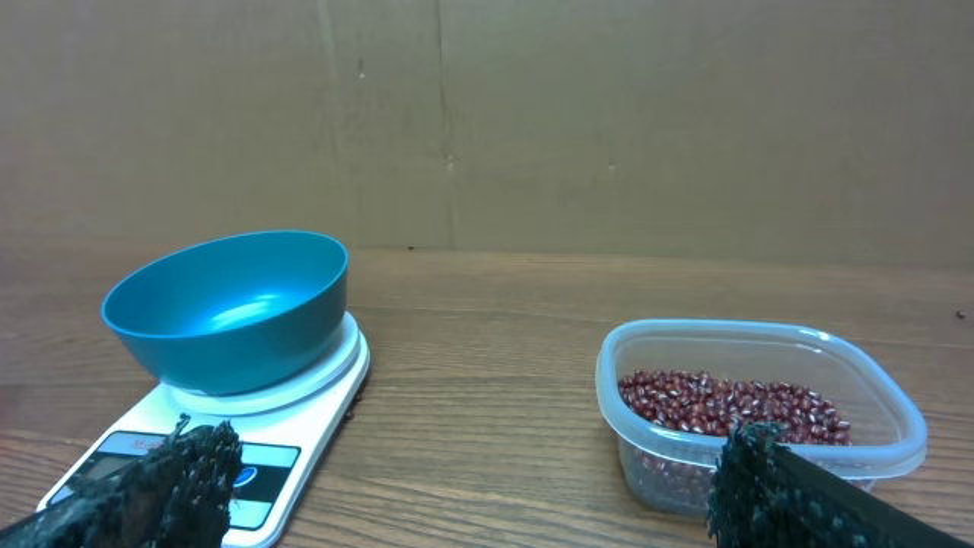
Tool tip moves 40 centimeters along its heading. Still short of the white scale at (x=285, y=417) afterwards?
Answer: No
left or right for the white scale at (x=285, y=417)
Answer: Left
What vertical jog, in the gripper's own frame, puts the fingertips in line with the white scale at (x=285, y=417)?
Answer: Down: 16.3 centimeters
